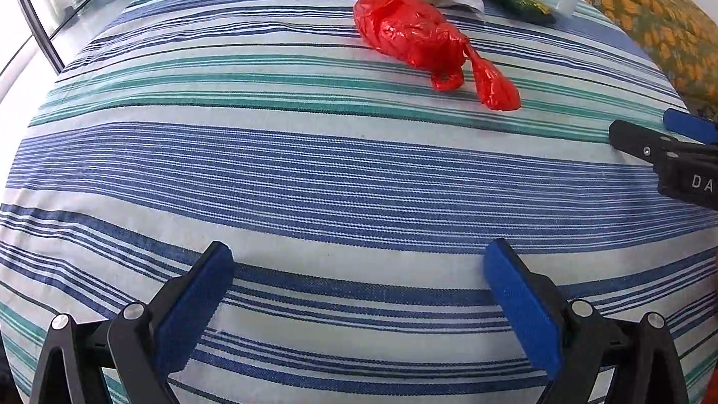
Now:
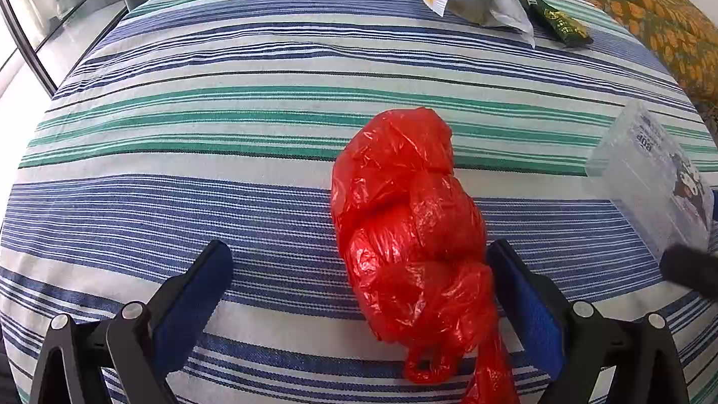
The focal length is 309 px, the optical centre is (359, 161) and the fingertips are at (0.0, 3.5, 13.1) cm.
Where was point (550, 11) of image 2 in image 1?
out of view
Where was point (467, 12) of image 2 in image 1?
out of view
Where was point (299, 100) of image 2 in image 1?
[248, 65]
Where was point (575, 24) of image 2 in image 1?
[535, 6]
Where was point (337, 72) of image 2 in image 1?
[284, 43]
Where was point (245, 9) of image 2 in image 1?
out of view
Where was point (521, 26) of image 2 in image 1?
[472, 3]
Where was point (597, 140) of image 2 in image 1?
[549, 105]
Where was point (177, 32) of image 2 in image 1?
[169, 16]
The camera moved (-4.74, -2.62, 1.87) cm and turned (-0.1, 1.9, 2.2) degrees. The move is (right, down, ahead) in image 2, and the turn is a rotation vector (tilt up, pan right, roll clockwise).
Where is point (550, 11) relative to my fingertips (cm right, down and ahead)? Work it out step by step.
Same point in image 1: out of view, so can't triangulate
Depth by eye ≈ 21.2 cm
Right of the camera ≈ 16.9 cm
Down from the camera ≈ -13.3 cm
Offset = (right, down, depth) - fingertips = (16.9, -13.3, 21.2) - (0.0, 3.5, 13.1) = (16.9, -16.8, 8.1) cm
If I closed now, would that point be between the fingertips? no
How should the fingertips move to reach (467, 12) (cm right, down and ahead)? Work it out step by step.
Same point in image 1: out of view, so can't triangulate
Depth by eye ≈ 20.0 cm
Right of the camera ≈ 8.0 cm
Down from the camera ≈ -11.0 cm
Offset = (right, down, depth) - fingertips = (8.0, -11.0, 20.0) - (0.0, 3.5, 13.1) = (8.0, -14.5, 6.9) cm
If I closed now, would that point be between the fingertips? no
